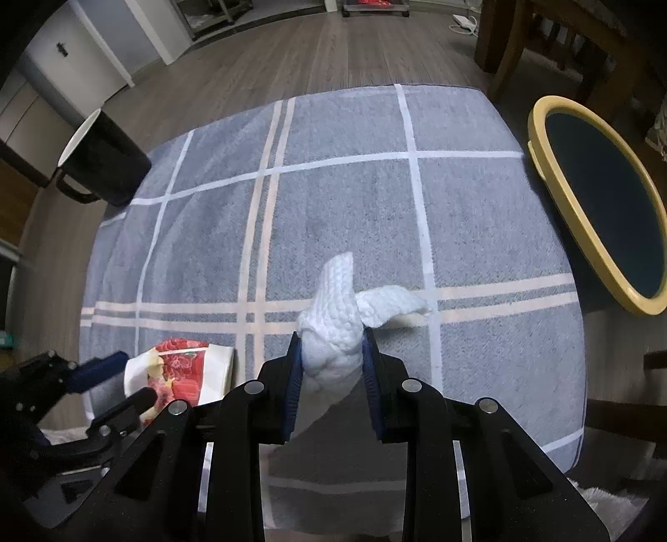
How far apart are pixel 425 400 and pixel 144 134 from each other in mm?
1177

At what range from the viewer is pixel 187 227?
206 mm

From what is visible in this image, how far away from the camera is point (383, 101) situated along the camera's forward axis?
213 mm

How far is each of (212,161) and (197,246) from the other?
0.10m

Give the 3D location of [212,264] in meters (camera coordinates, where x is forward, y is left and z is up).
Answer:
(0.191, 0.098, 0.008)

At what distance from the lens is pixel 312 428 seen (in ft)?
0.47

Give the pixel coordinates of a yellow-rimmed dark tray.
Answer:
[583,233]

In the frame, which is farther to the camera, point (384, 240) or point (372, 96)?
point (372, 96)

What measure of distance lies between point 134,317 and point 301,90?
69.3 centimetres

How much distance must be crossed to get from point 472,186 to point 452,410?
0.553ft

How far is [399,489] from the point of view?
0.394 feet

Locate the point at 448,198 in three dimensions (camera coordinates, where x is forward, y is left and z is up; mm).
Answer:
(174, -86, 58)

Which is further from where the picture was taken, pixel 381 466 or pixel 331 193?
pixel 331 193

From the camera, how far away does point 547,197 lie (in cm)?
15.6

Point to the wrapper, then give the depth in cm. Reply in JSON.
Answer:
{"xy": [184, 367], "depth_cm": 14.4}

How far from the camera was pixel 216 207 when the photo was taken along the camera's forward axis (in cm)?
20.6

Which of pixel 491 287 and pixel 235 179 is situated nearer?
pixel 491 287

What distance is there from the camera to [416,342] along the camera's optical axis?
15.1 cm

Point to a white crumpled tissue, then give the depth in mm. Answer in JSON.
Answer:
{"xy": [333, 316], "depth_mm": 107}

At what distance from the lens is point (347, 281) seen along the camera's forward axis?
0.381ft
